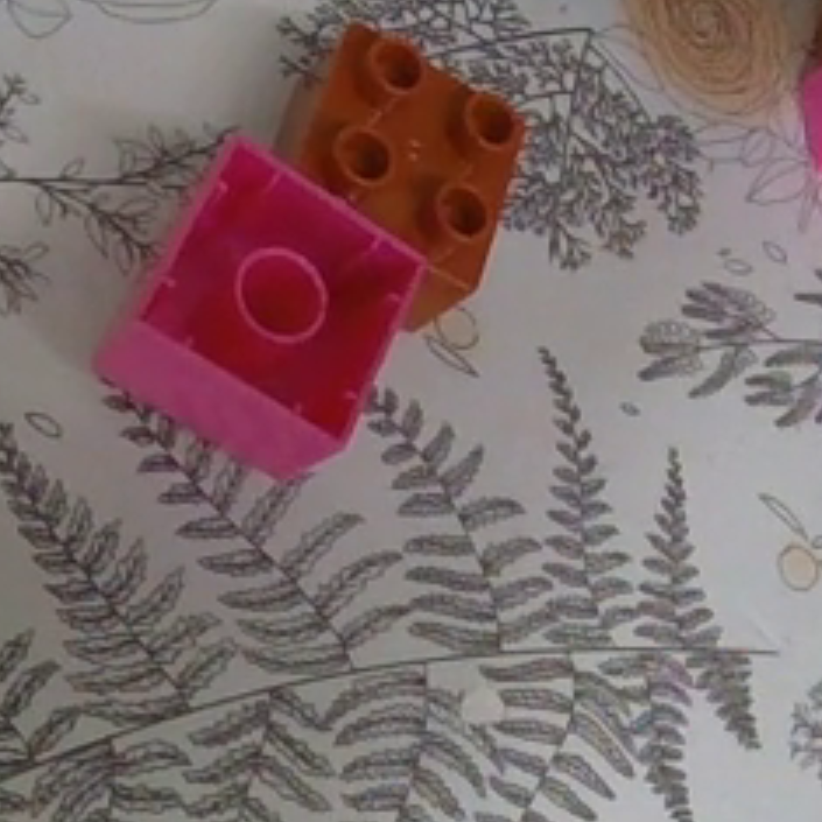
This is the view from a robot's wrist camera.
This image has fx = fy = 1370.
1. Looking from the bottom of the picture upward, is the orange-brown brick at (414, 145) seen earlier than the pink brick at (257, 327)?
no
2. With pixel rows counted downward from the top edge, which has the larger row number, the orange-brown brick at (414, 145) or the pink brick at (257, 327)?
the pink brick
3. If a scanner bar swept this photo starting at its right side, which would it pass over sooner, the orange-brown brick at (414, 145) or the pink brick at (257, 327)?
the orange-brown brick
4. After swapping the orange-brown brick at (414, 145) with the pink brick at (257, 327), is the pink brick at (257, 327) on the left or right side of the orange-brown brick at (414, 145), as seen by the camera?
right
